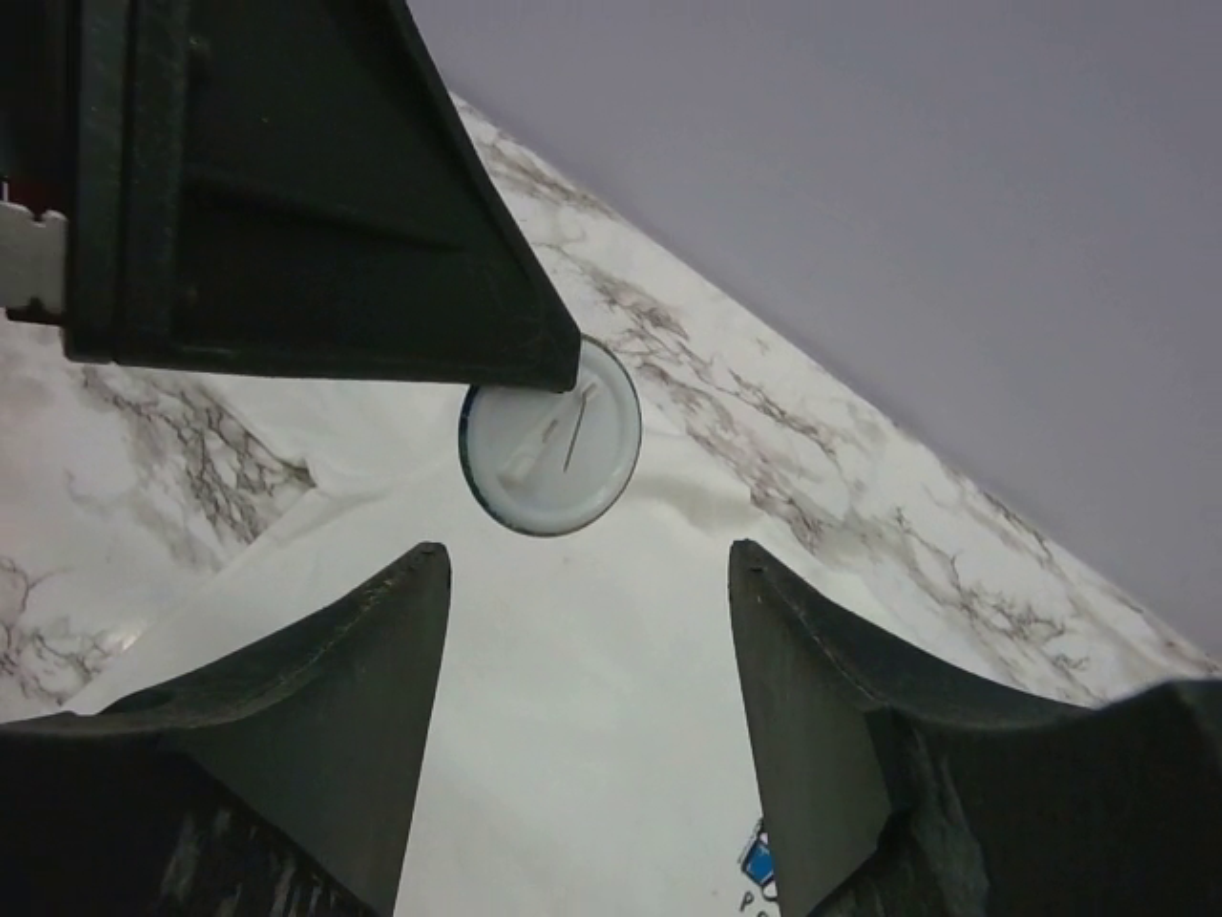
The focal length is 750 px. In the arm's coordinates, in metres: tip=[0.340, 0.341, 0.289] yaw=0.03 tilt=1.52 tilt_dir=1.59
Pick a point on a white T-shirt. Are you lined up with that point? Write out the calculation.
White T-shirt: at (587, 782)
Spot straight below the gripper: (434, 828)
Offset right in the picture ≈ 0.075 m
Offset up in the picture ≈ 0.026 m
Picture right, in the arm's axes = (cos(yaw), sin(yaw)) = (cos(0.03), sin(0.03)) = (1.000, 0.030)
Picture up, in the arm's axes = (-sin(yaw), cos(yaw)) = (-0.030, 1.000)
Move = offset right × picture right + offset up × picture up = 0.075 × (1.000, 0.030) + 0.026 × (-0.030, 1.000) = (0.074, 0.028) m
Goal = tip + move = (0.340, 0.341) + (0.074, 0.028) = (0.414, 0.369) m
Length of the move = √(0.074² + 0.028²) = 0.079 m
Lined up (within 0.02 m)? 0.079 ≥ 0.02, so no
